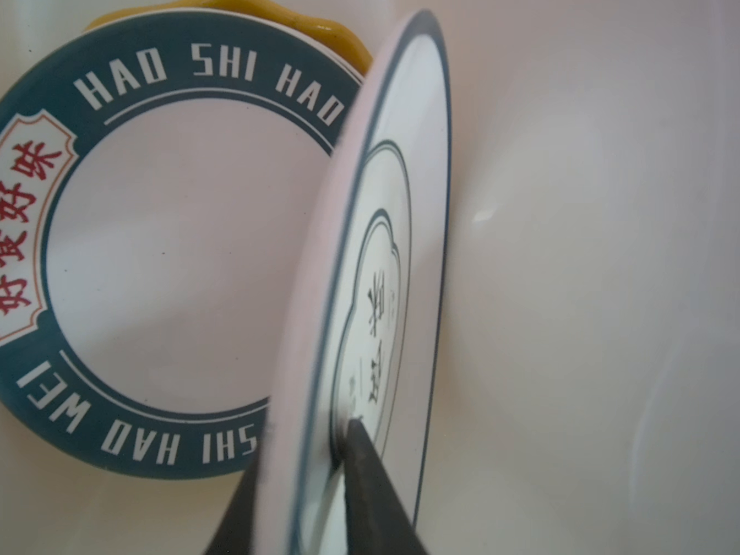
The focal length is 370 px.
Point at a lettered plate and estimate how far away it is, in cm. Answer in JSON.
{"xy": [145, 166], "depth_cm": 15.8}
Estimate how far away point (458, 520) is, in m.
0.16
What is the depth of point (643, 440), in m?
0.11
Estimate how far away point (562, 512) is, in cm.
13.1
